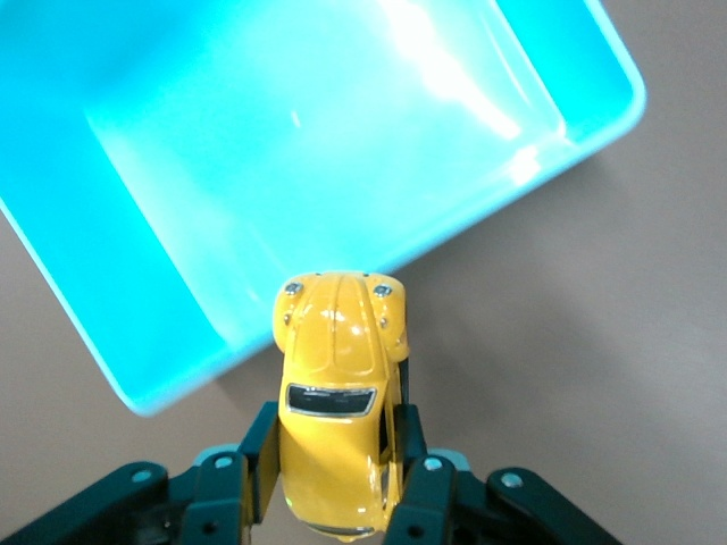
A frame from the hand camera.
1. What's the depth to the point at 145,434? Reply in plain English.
Approximately 406 millimetres.
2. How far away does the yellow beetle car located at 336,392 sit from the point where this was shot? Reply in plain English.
Somewhere near 143 millimetres.
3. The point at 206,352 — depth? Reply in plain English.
Its depth is about 326 millimetres.
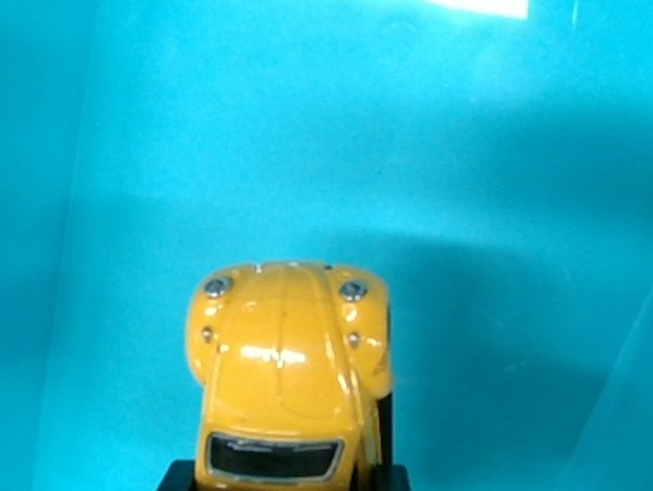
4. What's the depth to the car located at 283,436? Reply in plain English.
Approximately 141 millimetres.
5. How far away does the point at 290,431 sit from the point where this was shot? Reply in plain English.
Somewhere near 141 millimetres.
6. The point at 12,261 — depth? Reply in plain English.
Its depth is about 244 millimetres.
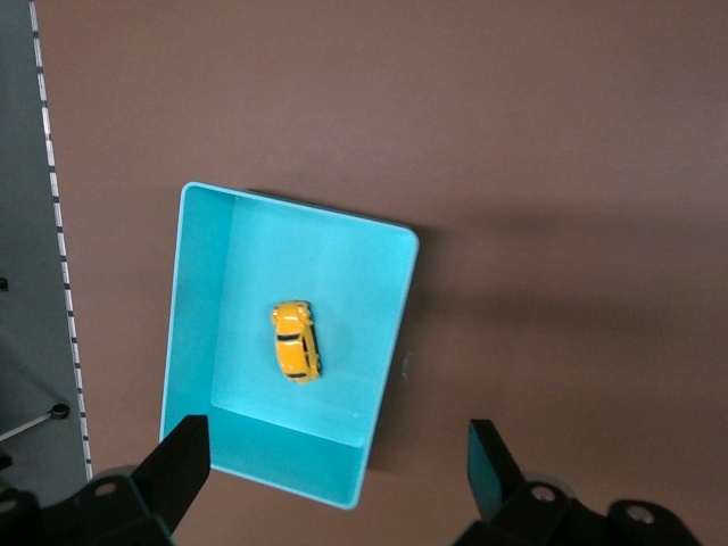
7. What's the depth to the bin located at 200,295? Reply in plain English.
Approximately 520 millimetres.
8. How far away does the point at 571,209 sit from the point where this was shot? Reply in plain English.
Somewhere near 478 millimetres.
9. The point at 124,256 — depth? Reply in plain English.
Its depth is about 578 millimetres.
